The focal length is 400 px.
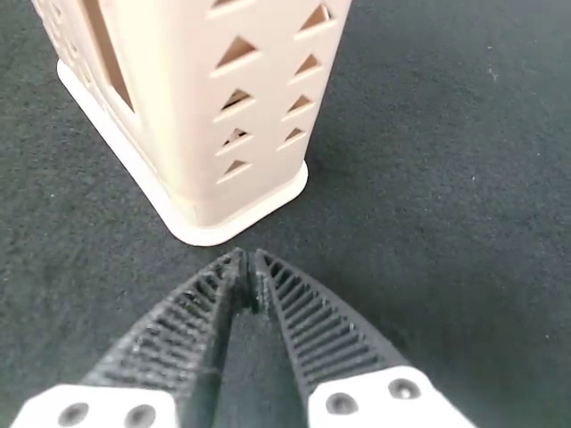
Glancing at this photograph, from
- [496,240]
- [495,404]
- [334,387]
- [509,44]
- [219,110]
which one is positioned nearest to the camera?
[334,387]

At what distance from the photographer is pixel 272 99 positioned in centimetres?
12.1

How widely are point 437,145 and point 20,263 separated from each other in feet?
0.646

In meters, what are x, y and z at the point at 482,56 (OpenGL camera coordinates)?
(0.125, 0.093, -0.250)

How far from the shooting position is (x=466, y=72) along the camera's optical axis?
9.51 inches

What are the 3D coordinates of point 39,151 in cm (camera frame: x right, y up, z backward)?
(-10.8, 2.6, -18.3)

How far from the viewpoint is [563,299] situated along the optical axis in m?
0.175

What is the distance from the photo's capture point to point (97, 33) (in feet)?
0.381

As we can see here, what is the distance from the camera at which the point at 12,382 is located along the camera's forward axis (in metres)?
0.137

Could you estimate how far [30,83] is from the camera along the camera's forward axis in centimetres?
20.2

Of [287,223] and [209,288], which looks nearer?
[209,288]

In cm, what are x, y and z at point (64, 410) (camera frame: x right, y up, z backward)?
(-3.9, -3.7, -7.4)

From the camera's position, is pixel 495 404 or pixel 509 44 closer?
pixel 495 404

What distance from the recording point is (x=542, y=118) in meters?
0.230

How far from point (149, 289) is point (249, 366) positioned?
0.049 metres

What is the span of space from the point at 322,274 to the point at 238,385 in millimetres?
54

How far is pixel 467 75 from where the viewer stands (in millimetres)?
240

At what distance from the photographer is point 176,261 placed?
165mm

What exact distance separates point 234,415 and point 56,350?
6.6 centimetres

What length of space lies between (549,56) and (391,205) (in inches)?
6.64

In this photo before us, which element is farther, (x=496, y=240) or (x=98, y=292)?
(x=496, y=240)

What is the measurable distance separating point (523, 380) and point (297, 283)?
10.7cm

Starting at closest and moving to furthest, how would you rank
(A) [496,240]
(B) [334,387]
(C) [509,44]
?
(B) [334,387]
(A) [496,240]
(C) [509,44]
